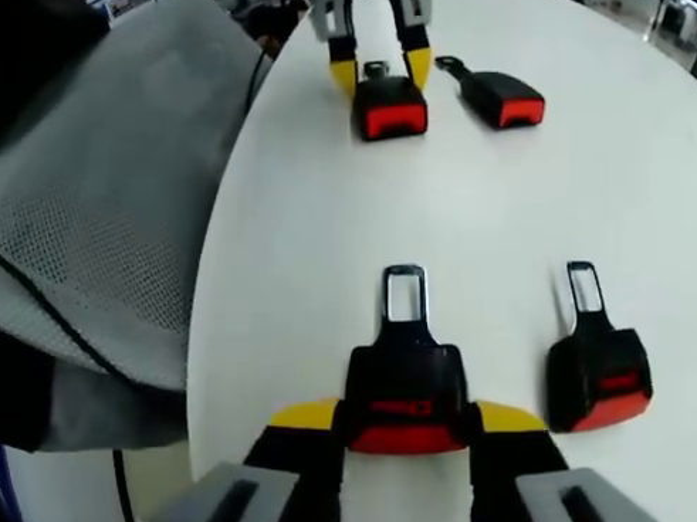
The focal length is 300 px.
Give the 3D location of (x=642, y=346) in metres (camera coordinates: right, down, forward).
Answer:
(0.132, 0.039, 0.083)

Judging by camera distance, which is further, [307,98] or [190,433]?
[307,98]

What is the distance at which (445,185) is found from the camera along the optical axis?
182 millimetres

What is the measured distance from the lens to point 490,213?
0.17 m

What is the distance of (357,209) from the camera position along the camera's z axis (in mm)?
185

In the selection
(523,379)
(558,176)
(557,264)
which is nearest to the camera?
(523,379)

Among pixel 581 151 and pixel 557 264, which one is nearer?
pixel 557 264

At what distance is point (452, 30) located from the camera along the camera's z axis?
0.35 m

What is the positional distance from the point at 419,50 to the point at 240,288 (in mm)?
224

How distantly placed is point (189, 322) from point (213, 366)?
57 mm

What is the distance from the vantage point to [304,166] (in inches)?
8.53

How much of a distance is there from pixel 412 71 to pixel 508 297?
0.20 meters

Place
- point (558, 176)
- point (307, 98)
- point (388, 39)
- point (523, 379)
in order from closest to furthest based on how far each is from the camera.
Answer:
1. point (523, 379)
2. point (558, 176)
3. point (307, 98)
4. point (388, 39)

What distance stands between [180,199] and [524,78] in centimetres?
36.5

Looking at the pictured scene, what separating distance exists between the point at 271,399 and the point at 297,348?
0.098 ft

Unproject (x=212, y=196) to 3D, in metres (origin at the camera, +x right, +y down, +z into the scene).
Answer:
(-0.130, -0.061, 0.260)

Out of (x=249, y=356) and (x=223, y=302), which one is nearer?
(x=249, y=356)

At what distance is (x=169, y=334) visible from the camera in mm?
171

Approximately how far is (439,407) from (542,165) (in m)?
0.18

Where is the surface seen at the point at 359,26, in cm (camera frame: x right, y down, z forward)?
(0.1, -41.0, 40.8)

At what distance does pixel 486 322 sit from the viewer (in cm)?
13.4

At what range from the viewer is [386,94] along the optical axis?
0.20 metres

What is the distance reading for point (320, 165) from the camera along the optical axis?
21.4cm
